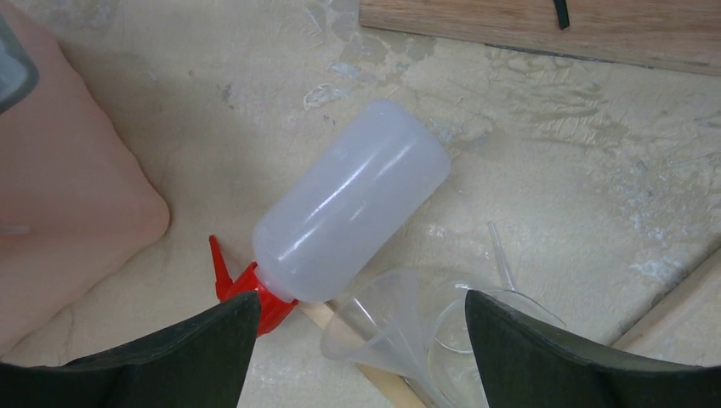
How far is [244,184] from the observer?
238mm

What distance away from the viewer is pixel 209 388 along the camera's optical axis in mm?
99

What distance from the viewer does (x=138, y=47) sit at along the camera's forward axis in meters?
0.25

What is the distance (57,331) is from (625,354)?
0.31m

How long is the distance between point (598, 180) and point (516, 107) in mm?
66

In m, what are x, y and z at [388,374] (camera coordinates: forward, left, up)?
(0.212, -0.013, -0.096)

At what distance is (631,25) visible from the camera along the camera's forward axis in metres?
0.21

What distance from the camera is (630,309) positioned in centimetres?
21.8

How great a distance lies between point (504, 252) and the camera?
0.738ft

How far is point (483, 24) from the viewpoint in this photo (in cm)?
21.9

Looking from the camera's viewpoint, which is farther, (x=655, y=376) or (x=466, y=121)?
(x=466, y=121)

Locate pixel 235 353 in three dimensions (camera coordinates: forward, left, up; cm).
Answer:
(11.6, 4.2, -4.6)

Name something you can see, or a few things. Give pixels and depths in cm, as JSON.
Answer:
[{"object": "squeeze bottle", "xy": [354, 201], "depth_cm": 18.0}, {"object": "red nozzle", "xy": [224, 285], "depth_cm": 21.5}, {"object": "wooden board", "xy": [544, 25], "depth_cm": 21.6}]

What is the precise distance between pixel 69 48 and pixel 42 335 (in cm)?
19.5

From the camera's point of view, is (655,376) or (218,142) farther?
(218,142)

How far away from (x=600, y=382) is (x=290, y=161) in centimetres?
20.5

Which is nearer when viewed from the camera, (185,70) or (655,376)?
(655,376)

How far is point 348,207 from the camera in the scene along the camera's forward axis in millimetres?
180
